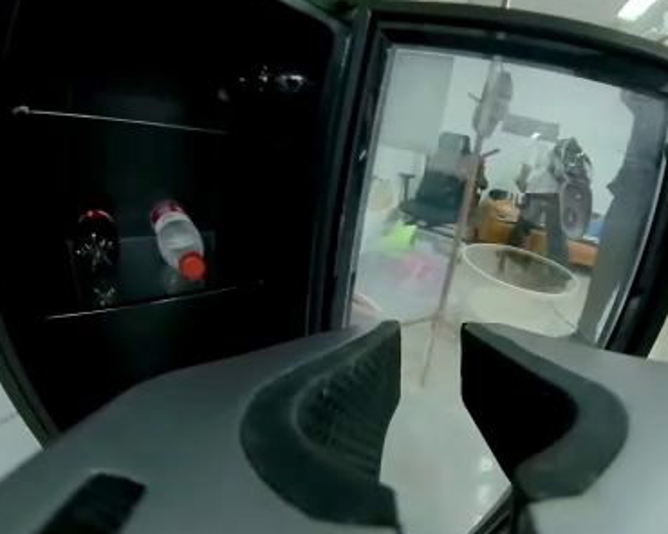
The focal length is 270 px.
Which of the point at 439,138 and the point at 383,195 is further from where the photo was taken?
the point at 383,195

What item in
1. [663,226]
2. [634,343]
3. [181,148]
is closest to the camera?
[663,226]

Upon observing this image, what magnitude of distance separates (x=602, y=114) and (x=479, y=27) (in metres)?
0.150

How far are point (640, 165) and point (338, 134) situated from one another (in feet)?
1.034

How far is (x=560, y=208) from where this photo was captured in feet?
0.658

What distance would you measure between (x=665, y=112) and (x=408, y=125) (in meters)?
0.276

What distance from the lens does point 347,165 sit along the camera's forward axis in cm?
28.2

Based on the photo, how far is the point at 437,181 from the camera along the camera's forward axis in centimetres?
26.0

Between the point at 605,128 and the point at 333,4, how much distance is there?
0.326m

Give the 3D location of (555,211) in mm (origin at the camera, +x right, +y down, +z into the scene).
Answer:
(213, -43, 205)

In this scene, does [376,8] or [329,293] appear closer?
[376,8]

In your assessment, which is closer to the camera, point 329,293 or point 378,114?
point 378,114

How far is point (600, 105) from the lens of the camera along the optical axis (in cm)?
14.0

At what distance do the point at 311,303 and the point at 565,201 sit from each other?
30.9 centimetres

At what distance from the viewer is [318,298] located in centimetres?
34.9

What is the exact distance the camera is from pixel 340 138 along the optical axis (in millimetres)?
263

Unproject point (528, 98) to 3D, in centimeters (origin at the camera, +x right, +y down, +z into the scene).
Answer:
(17.7, -15.5, 17.7)

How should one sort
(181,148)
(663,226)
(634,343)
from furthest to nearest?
1. (181,148)
2. (634,343)
3. (663,226)

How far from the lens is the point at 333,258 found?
33.0 cm

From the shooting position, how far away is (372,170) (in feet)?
0.955

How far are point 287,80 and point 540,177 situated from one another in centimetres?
31.1

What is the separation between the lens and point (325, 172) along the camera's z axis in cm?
27.8

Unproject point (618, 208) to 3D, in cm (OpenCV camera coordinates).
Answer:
(27.0, -3.9, 16.7)
